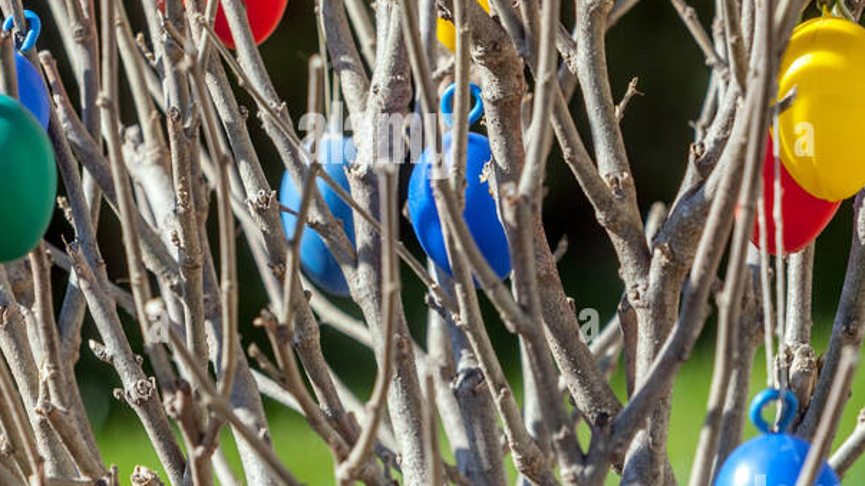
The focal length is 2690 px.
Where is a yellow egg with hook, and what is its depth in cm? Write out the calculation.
Pixel: (834, 106)
Opposite edges: (831, 202), (837, 17)
Apparent size = sqrt((837 - 831)^2 + (202 - 17)^2) = 185 px
Physical size ≈ 6.2 cm
Distance from the camera = focal length * physical size / apparent size = 2690 * 6.2 / 185 = 90.2 cm
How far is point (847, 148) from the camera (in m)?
0.899
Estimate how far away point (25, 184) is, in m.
0.821
